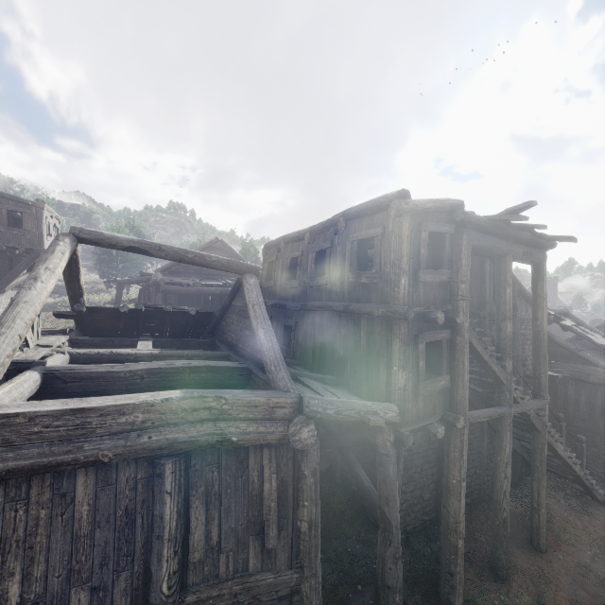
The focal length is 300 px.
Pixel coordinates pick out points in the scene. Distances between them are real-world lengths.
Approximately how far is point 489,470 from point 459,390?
732 centimetres

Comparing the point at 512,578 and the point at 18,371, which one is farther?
the point at 512,578

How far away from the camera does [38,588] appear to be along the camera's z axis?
3.81 m

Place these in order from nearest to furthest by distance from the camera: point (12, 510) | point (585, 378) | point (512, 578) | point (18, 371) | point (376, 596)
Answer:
point (12, 510) < point (18, 371) < point (376, 596) < point (512, 578) < point (585, 378)

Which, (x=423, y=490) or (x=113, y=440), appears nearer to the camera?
(x=113, y=440)

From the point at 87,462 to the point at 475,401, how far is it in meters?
12.6

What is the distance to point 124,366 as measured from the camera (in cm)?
649

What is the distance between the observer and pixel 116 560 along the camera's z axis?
4.21 m

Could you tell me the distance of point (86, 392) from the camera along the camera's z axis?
6086 millimetres

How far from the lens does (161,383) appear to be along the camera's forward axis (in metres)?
6.51

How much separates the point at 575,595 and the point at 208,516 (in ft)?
37.6

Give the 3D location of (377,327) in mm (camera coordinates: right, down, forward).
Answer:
(1940, 647, 7809)

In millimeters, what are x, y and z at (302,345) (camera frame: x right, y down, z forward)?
(-17, 1576, 11086)

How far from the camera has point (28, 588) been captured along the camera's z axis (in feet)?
12.4

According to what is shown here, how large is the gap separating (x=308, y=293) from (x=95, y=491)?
8.15 meters

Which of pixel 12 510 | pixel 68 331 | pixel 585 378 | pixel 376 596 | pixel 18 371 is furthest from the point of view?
pixel 585 378

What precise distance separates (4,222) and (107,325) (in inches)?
505

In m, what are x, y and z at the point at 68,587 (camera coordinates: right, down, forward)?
(-3.06, 3.73, 3.96)

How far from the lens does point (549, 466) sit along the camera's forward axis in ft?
44.4

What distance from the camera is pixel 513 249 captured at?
930 centimetres

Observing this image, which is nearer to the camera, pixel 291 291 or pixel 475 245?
pixel 475 245

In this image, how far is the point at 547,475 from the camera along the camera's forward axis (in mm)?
14641

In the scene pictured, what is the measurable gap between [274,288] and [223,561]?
33.2 ft
